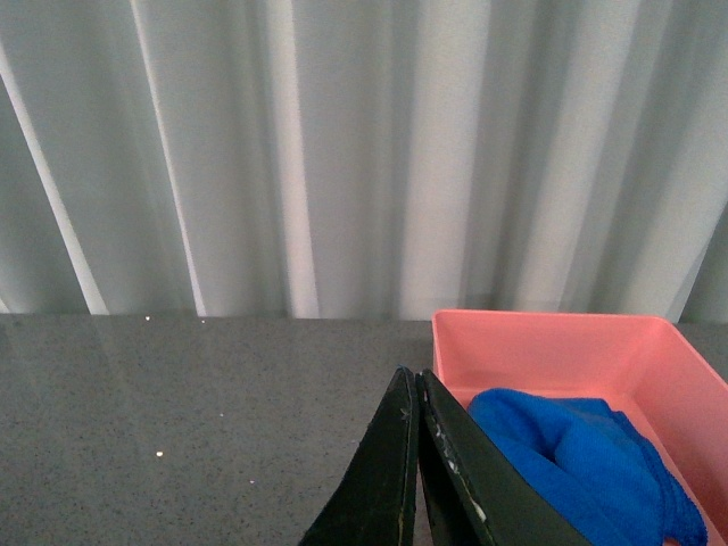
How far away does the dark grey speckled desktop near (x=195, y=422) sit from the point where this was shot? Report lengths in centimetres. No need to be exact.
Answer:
49
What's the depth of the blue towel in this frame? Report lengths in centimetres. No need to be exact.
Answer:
37
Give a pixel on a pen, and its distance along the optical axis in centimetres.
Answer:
no pen in view
